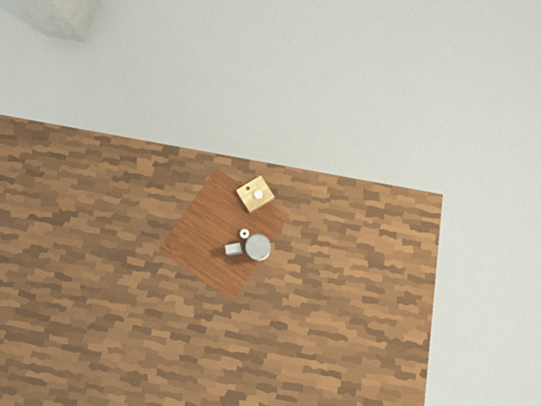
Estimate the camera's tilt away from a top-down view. 12 deg.
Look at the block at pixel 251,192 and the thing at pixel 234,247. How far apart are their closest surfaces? 9.8 centimeters.
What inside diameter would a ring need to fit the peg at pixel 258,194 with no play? 2.3 centimeters.
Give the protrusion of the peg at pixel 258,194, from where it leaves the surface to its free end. 1.3 centimeters.
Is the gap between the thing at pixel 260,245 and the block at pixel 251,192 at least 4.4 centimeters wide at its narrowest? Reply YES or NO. YES.
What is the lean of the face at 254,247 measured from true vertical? 90 deg.
